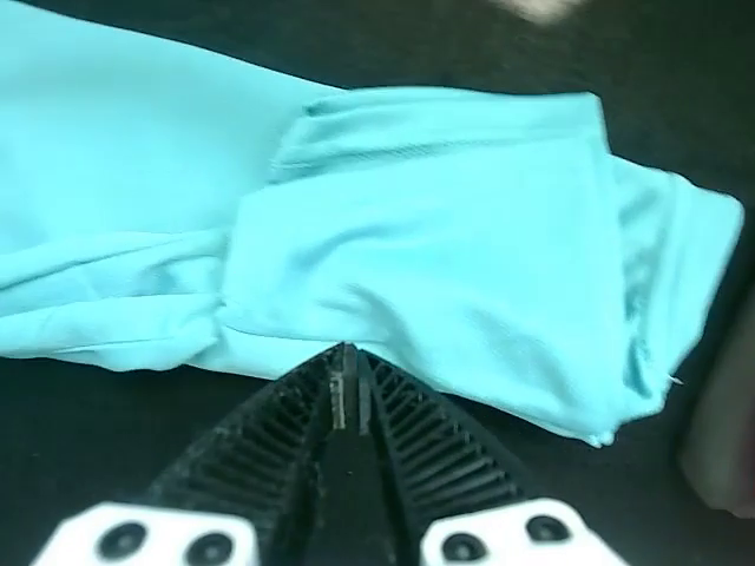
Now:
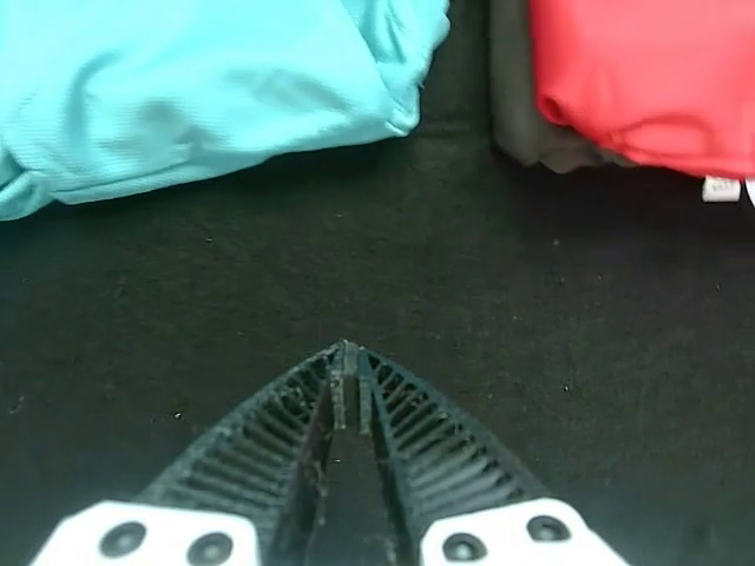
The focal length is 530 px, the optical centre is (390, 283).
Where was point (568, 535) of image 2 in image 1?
on the gripper
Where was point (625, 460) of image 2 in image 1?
out of view
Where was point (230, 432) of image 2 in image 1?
on the gripper
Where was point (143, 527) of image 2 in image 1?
on the gripper
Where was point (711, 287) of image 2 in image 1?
out of view
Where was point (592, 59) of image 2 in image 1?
out of view
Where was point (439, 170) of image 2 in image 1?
[620, 471]
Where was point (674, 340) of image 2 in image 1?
out of view
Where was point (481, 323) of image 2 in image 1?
out of view
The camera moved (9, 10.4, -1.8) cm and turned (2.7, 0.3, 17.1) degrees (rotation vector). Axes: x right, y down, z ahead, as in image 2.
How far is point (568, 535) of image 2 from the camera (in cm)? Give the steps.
In image 1: it moves with the camera, so can't triangulate
Depth ≈ 7.7 cm
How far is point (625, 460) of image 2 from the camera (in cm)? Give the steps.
In image 1: out of view, so can't triangulate
Depth ≈ 24.4 cm
